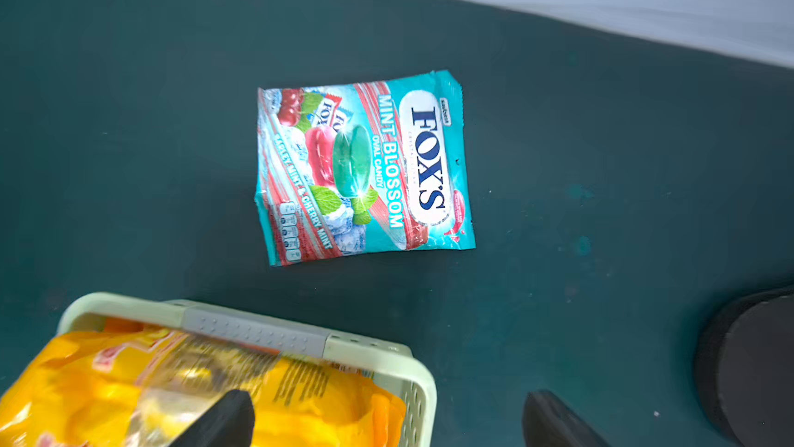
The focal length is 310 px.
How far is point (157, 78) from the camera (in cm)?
27.6
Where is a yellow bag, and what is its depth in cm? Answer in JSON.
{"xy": [110, 392], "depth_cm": 14.2}
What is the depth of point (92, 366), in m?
0.147
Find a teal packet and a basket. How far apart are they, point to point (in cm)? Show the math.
Teal packet: at (362, 183), depth ≈ 24.7 cm
Basket: at (402, 375), depth ≈ 17.1 cm
Gap in the image plane ≈ 11.3 cm
Depth gap = 24.7 - 17.1 = 7.6 cm
Total distance = √(gap in the image plane² + depth gap²) = √(11.3² + 7.6²) = 13.6 cm
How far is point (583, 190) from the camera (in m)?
0.269
